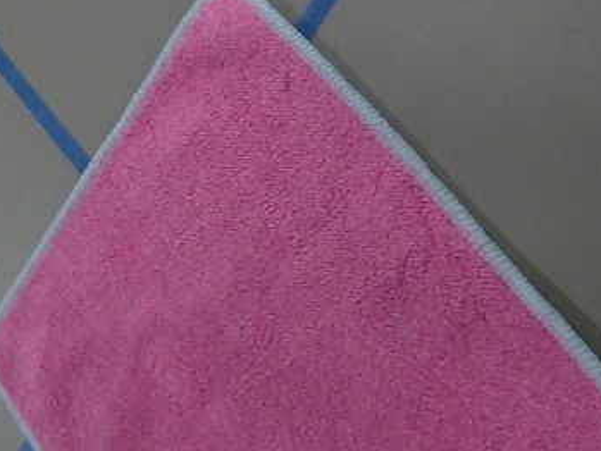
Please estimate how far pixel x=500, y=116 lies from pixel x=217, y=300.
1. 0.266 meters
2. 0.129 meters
2.
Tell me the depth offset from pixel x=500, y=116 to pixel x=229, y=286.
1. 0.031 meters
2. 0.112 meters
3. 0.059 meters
3.
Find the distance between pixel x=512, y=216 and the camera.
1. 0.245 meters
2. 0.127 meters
1.
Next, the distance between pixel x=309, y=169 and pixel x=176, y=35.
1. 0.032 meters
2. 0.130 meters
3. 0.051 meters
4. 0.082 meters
4.
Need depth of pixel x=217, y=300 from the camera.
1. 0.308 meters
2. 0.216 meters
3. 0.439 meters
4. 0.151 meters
1.
